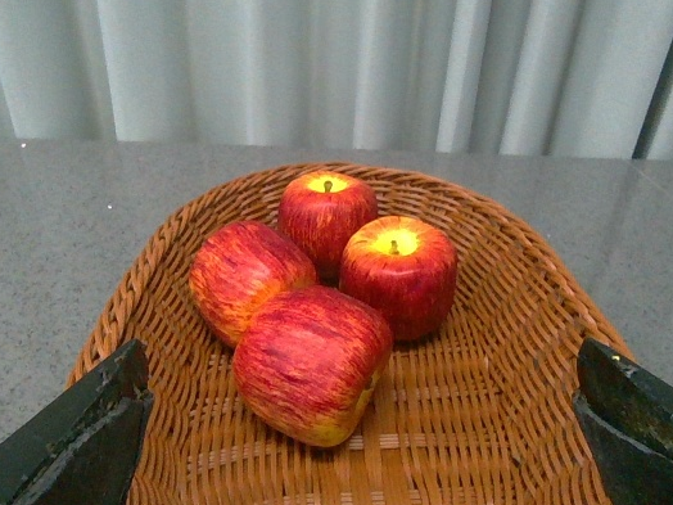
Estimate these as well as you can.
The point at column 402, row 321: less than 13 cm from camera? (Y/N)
N
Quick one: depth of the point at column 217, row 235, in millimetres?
278 mm
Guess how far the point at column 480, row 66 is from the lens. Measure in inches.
23.5 in
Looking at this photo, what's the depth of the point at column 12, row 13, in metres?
0.537 m
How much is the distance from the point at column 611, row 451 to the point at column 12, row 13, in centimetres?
67.4 cm
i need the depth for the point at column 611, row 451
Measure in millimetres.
89 mm
